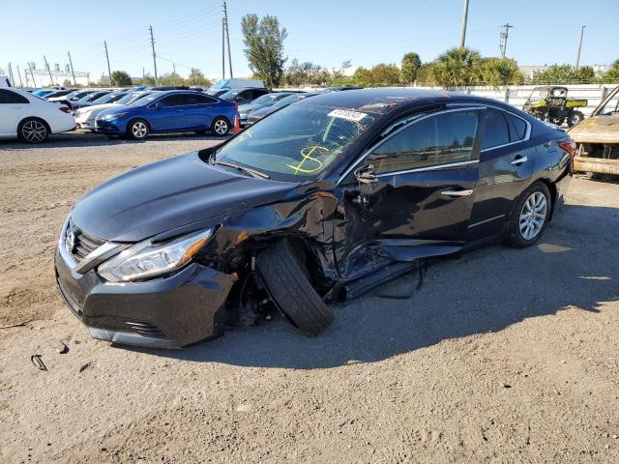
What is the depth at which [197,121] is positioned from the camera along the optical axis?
15406 mm

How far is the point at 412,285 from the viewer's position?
404 centimetres

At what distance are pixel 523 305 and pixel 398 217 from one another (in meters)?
1.23

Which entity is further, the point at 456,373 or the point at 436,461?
the point at 456,373

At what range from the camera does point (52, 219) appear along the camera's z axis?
572cm

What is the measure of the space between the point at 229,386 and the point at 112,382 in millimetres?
683

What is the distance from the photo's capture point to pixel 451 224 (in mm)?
3994

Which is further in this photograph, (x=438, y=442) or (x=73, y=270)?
(x=73, y=270)

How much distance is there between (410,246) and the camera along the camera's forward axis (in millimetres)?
3807

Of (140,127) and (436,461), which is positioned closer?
(436,461)

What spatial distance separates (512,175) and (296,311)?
8.63 feet

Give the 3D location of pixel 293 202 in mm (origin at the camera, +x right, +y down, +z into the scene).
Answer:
(-104, -191, 3066)

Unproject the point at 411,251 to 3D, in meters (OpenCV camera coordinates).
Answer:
(0.82, 0.16, 3.81)

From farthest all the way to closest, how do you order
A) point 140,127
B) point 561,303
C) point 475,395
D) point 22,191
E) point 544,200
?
point 140,127
point 22,191
point 544,200
point 561,303
point 475,395

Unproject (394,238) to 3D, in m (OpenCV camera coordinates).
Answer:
(0.66, 0.05, 3.68)

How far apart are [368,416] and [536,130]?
374 cm

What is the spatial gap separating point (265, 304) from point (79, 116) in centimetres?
1606

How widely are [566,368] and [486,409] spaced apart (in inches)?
29.8

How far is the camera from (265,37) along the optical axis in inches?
2110

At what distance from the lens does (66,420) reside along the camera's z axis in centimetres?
246

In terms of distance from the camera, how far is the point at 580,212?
635 cm

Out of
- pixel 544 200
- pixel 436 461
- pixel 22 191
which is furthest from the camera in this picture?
pixel 22 191

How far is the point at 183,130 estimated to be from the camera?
15266 mm
